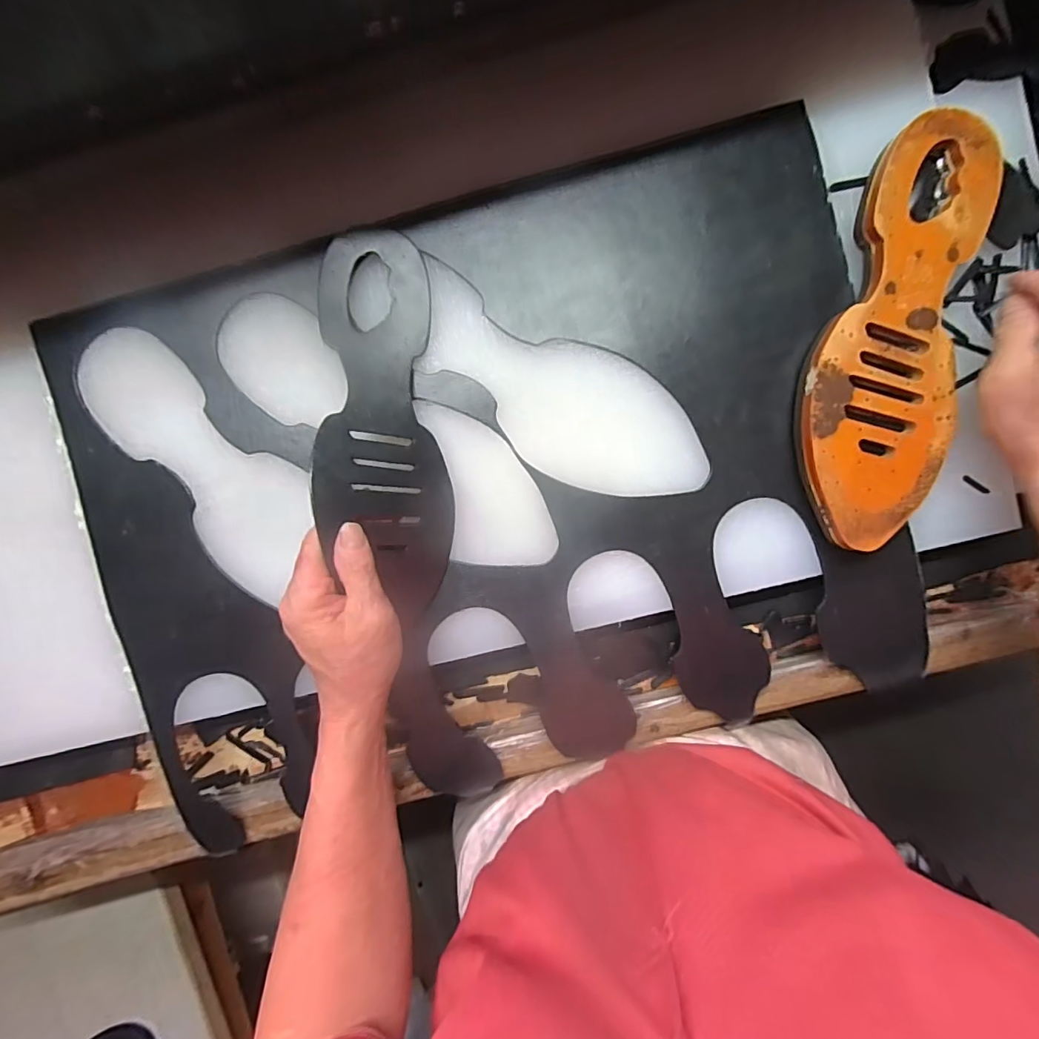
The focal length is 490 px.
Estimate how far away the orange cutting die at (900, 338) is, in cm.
34.8
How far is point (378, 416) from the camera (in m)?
0.330
